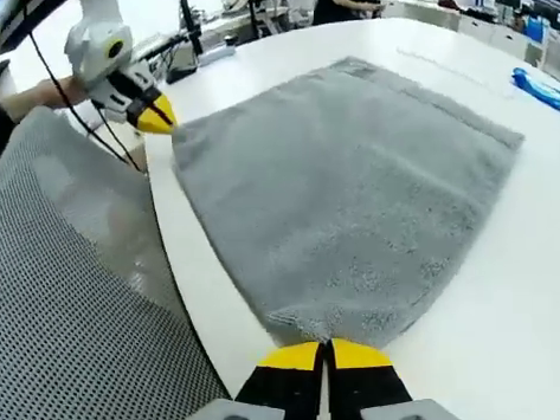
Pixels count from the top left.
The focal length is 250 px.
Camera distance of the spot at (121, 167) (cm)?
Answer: around 27.1 centimetres
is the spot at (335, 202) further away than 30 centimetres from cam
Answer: no
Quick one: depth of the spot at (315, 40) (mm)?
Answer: around 584 millimetres
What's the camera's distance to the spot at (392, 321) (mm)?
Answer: around 128 millimetres
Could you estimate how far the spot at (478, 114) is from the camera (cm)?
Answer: around 25.3 centimetres
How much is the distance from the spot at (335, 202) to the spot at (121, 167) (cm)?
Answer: around 26.4 centimetres
